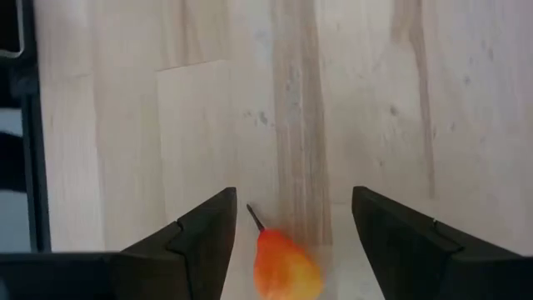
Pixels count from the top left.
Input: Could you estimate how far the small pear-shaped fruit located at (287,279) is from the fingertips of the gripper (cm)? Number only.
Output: 3.5
